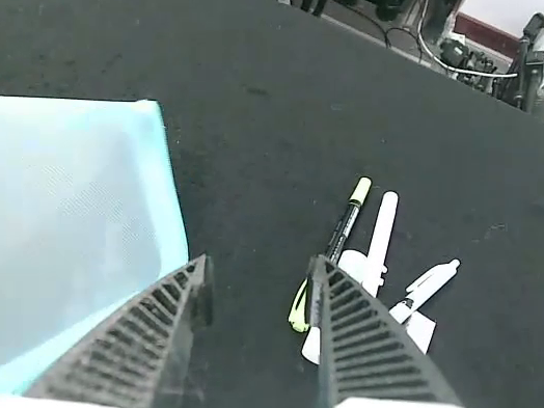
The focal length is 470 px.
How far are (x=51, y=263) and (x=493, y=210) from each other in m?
0.328

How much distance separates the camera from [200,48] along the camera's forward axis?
1.322ft

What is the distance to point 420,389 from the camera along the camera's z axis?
8.5 cm

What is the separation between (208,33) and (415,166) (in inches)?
8.41

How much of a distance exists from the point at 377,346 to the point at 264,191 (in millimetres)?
260

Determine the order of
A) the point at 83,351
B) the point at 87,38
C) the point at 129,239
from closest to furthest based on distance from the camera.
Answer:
the point at 83,351 < the point at 129,239 < the point at 87,38

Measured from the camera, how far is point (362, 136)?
1.291ft

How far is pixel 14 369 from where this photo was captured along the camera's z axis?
23.5 cm

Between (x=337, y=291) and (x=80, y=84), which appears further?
(x=80, y=84)

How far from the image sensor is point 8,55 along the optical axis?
1.187ft

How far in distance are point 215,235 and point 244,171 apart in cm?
5.7

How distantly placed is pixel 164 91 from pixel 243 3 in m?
0.129

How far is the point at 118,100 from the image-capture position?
1.192 feet

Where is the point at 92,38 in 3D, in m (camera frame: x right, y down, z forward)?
(-0.149, -0.137, 0.385)

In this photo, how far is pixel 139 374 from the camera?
0.096 metres

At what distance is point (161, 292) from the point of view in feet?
0.399

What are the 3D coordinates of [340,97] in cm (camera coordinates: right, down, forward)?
(5.9, -9.3, 40.9)

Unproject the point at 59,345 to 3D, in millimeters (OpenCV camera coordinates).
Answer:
(-112, 75, 247)

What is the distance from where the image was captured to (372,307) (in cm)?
10.9

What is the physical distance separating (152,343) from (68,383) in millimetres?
19

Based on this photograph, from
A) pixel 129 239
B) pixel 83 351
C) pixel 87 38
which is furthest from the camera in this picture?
pixel 87 38

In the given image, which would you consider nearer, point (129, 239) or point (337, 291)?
point (337, 291)

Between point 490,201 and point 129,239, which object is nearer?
point 129,239
